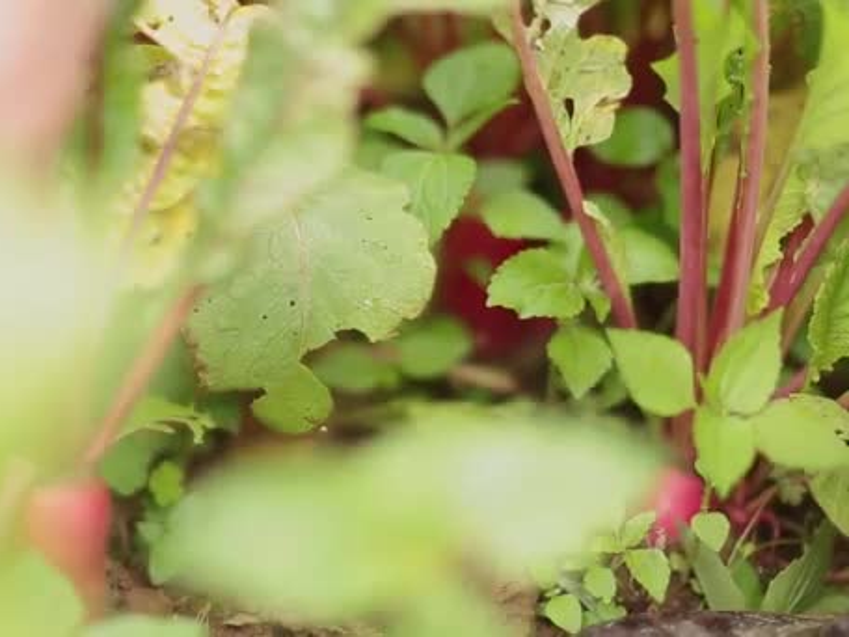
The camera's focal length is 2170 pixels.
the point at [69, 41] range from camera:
64 cm.
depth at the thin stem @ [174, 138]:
75 cm.
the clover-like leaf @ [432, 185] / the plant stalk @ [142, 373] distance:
27 cm.
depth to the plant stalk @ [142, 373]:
62 cm.
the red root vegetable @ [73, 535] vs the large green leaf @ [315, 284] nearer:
The red root vegetable.
